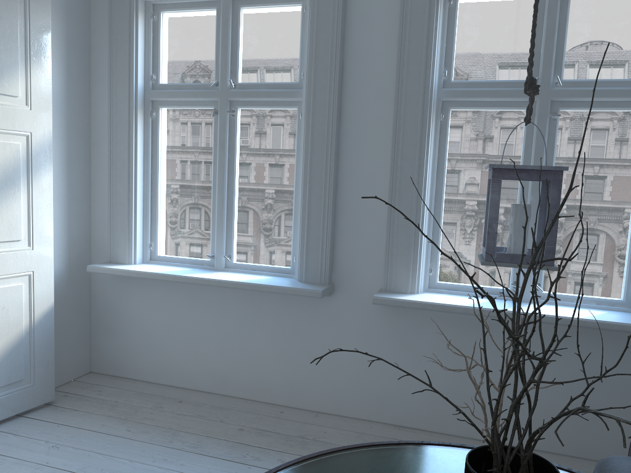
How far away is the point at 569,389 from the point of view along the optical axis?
2714mm

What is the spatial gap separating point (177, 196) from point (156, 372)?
1.12 metres

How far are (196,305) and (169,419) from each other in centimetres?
68

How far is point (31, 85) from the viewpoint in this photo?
109 inches

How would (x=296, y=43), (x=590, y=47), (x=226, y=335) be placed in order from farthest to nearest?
(x=226, y=335), (x=296, y=43), (x=590, y=47)

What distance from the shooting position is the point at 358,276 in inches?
117

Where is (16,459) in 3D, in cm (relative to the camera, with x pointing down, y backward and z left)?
(96, -246, 135)

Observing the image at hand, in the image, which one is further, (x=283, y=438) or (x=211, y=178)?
(x=211, y=178)

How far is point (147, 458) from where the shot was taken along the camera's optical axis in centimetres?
253

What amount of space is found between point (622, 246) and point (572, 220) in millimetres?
254

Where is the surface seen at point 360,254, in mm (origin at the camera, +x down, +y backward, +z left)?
(41, -2965, -246)

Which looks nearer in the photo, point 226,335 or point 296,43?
point 296,43

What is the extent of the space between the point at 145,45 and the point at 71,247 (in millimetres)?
1299

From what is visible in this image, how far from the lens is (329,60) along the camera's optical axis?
112 inches

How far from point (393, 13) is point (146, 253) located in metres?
2.00

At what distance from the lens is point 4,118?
266 cm

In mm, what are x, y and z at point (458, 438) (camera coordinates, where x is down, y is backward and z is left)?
(1010, -2879, -755)

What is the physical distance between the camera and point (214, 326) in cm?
328

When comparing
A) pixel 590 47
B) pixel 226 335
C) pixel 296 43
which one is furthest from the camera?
pixel 226 335

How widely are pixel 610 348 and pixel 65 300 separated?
9.92ft

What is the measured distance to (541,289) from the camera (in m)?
2.76

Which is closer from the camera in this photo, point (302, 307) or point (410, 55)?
point (410, 55)

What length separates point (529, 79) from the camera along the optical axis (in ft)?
5.66
